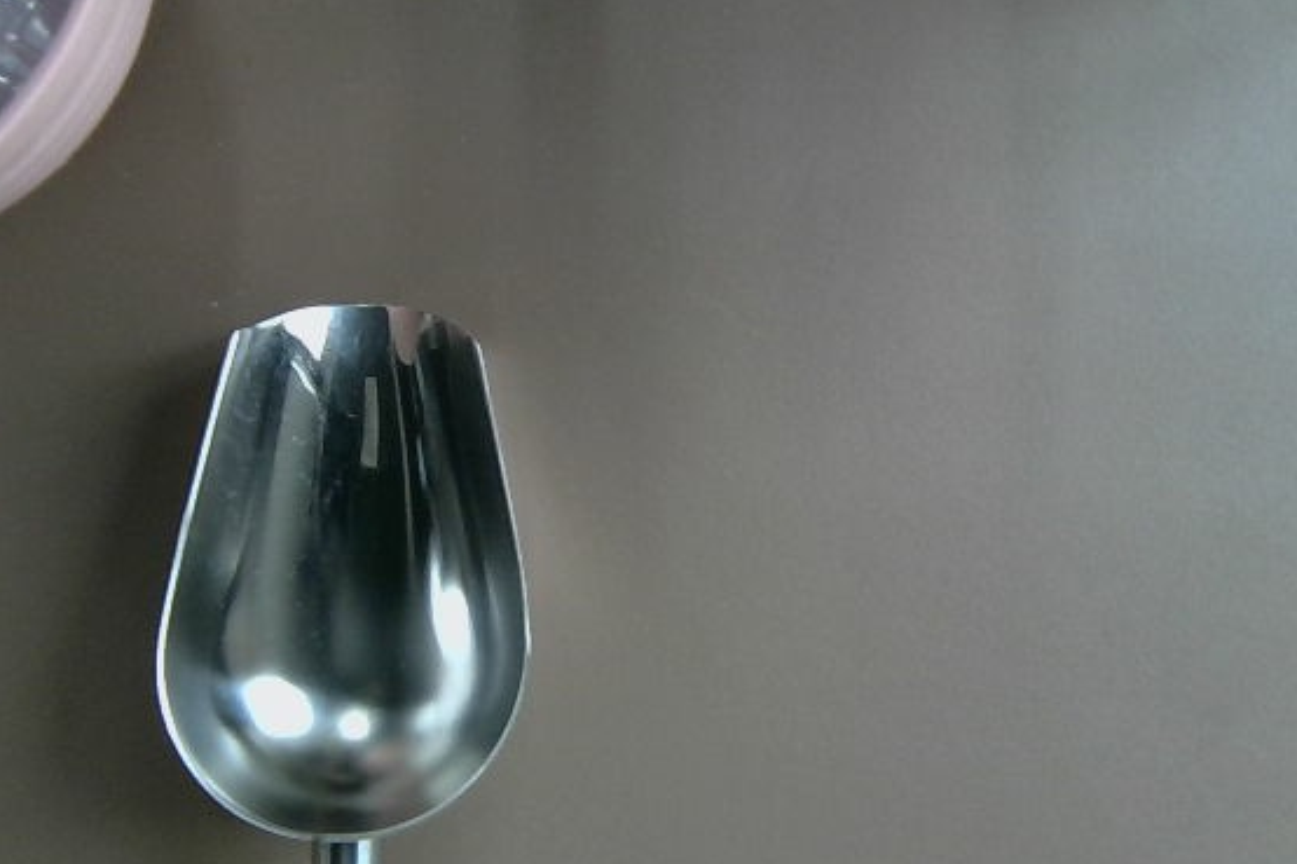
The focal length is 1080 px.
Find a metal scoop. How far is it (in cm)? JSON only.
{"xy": [340, 654], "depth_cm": 30.5}
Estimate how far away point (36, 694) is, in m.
0.323
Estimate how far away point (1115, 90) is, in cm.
34.8
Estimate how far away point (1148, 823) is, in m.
0.354
